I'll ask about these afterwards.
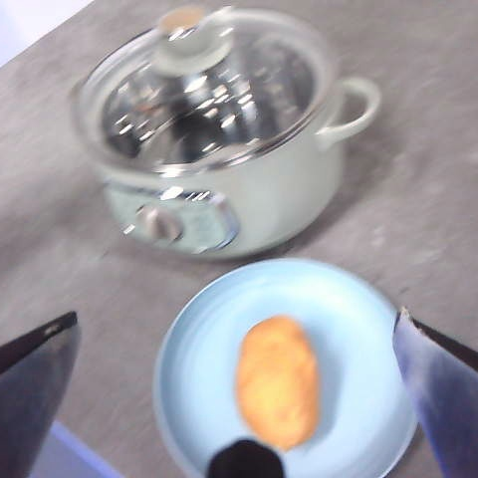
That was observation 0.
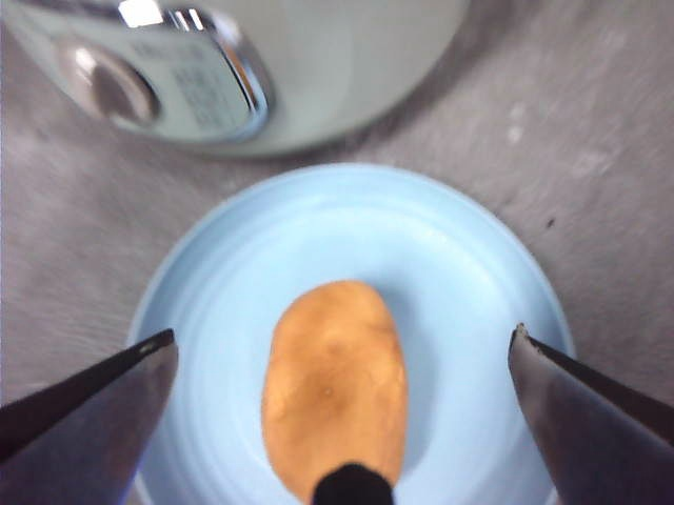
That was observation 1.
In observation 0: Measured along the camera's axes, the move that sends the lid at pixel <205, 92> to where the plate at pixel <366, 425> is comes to 13.0 cm to the right, 29.8 cm down and 16.6 cm back.
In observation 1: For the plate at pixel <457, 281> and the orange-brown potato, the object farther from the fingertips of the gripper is the plate.
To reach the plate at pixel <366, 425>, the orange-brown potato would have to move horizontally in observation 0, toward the right.
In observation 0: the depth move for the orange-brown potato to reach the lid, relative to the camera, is farther
